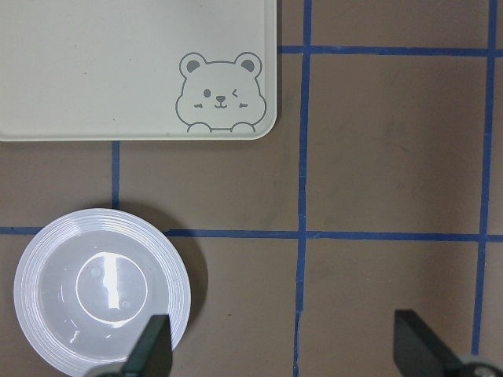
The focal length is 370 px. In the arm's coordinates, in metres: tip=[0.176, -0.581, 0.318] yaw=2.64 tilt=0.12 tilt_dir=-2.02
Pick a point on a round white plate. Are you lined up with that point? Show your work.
Round white plate: at (98, 271)
Spot straight below the gripper: (265, 233)
Offset right in the picture: about -0.218 m
Offset up in the picture: about -0.043 m
Picture right, in the arm's axes = (cos(yaw), sin(yaw)) = (cos(2.64), sin(2.64)) = (-0.877, 0.481)
Picture up, in the arm's axes = (-sin(yaw), cos(yaw)) = (-0.481, -0.877)
Move = offset right * picture right + offset up * picture up = -0.218 * (-0.877, 0.481) + (-0.043) * (-0.481, -0.877) = (0.212, -0.067) m
New position = tip + move = (0.176, -0.581) + (0.212, -0.067) = (0.388, -0.648) m
Length of the move = sqrt(0.212^2 + (-0.067)^2) = 0.222 m
Lined up (within 0.02 m)? 0.222 >= 0.02, so no
